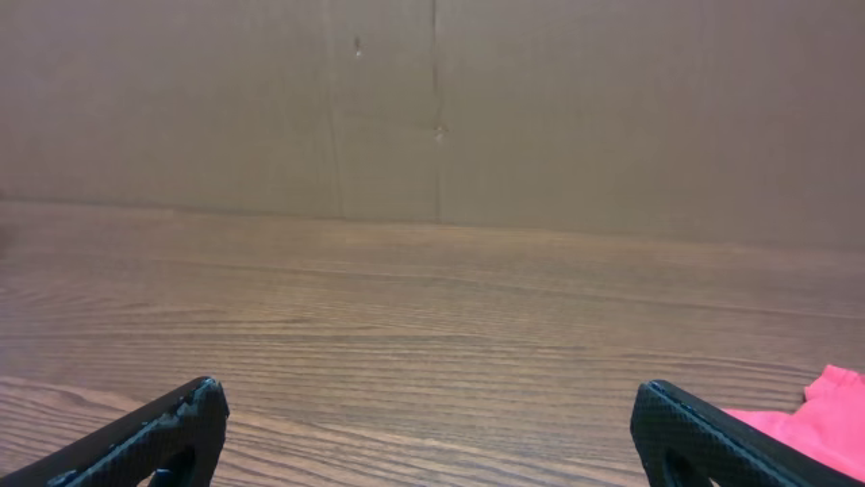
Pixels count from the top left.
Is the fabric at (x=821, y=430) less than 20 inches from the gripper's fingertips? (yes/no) yes
